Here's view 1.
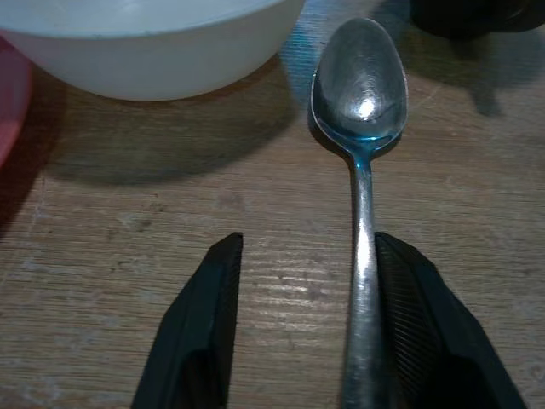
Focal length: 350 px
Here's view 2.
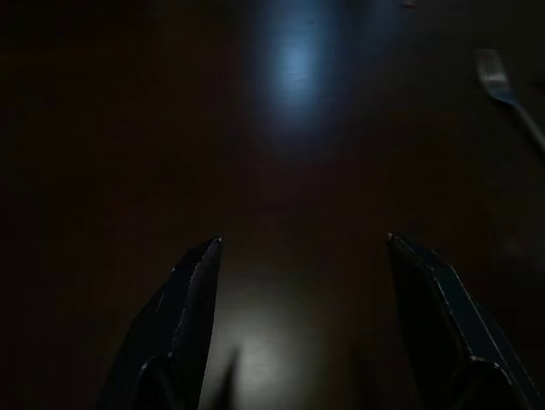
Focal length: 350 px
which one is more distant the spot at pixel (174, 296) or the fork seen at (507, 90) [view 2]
fork seen at (507, 90)
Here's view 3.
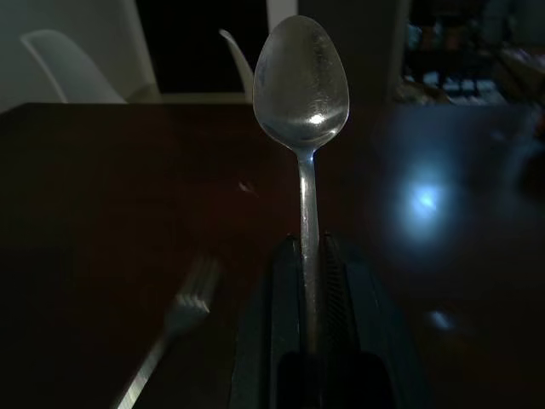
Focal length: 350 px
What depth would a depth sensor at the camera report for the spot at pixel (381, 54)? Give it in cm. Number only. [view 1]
12.5
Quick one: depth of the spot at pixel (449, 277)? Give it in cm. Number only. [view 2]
7.9
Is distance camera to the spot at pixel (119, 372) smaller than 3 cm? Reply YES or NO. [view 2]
NO
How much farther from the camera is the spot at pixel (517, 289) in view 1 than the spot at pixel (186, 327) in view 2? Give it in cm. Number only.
3.5
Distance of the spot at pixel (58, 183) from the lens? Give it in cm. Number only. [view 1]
12.1
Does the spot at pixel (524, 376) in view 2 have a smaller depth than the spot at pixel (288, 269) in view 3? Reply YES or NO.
YES
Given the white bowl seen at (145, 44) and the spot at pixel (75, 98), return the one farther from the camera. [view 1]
spot at pixel (75, 98)
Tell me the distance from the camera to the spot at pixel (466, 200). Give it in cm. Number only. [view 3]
36.8
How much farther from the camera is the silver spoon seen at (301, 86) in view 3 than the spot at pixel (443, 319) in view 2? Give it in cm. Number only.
6.6
